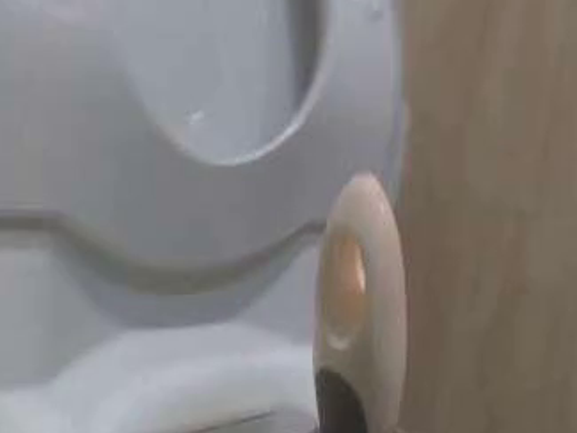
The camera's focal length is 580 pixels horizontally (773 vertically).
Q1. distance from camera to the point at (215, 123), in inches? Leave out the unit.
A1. 19.5

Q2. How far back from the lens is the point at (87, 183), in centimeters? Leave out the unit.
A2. 38.5

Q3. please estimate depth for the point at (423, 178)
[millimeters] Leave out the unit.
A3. 868

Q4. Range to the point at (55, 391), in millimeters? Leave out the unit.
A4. 396

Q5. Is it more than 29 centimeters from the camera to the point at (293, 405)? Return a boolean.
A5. true

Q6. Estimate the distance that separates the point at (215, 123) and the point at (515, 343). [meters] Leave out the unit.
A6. 0.485

